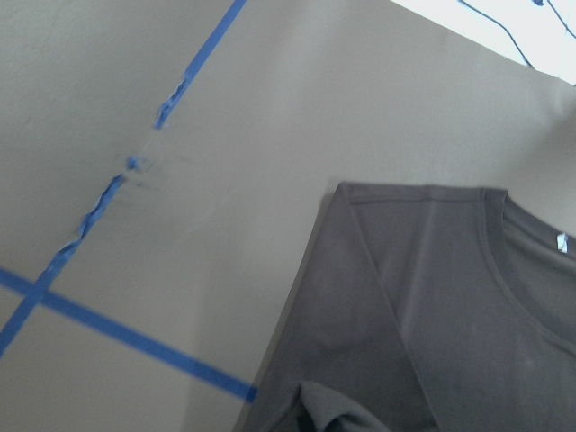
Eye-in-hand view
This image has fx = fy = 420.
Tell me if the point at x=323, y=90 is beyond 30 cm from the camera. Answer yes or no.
yes

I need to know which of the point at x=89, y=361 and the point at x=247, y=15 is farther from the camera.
point at x=247, y=15

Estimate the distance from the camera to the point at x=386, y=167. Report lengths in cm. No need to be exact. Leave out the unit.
36

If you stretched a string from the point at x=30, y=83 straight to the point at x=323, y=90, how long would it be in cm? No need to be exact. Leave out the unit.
24

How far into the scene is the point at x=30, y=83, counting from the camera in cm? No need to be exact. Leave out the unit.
33

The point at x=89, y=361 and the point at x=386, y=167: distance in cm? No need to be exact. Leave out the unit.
27

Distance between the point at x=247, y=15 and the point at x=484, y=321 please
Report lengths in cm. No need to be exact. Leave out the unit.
34

